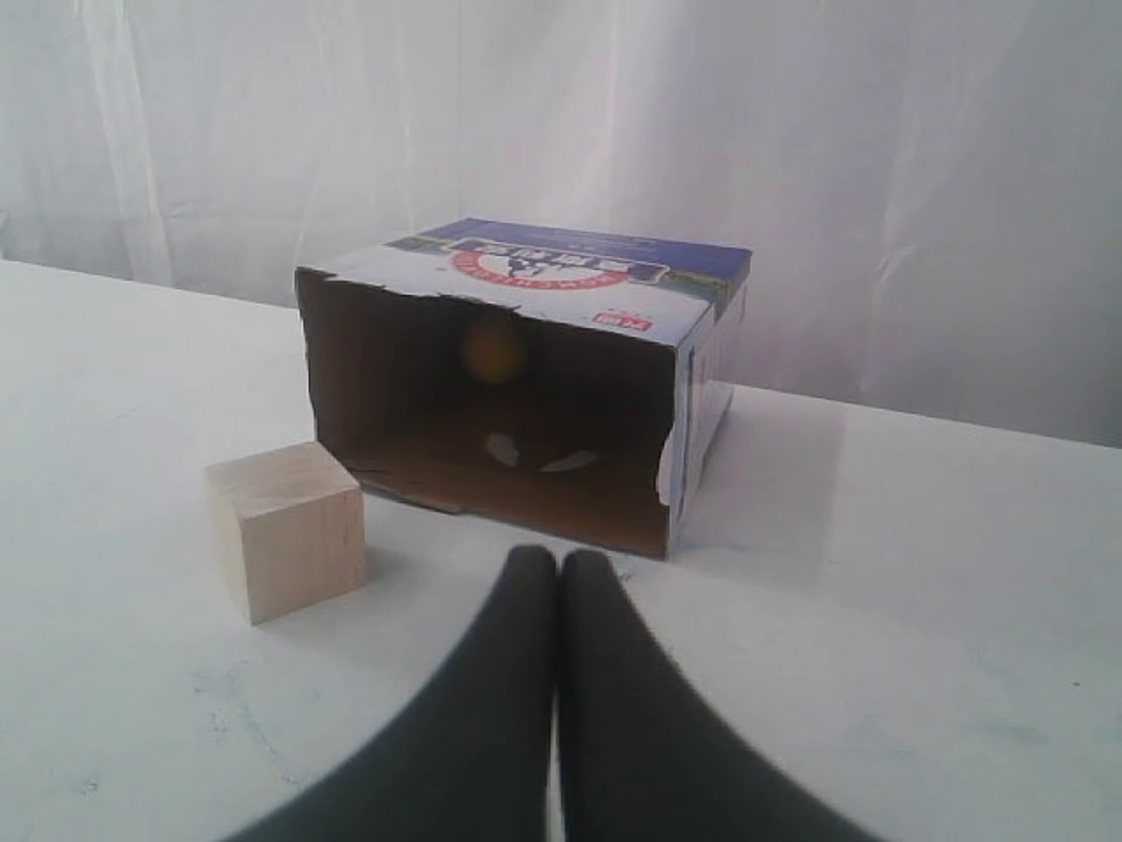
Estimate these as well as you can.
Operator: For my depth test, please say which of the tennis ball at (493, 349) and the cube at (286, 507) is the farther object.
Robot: the tennis ball
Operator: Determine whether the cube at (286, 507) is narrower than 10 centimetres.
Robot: yep
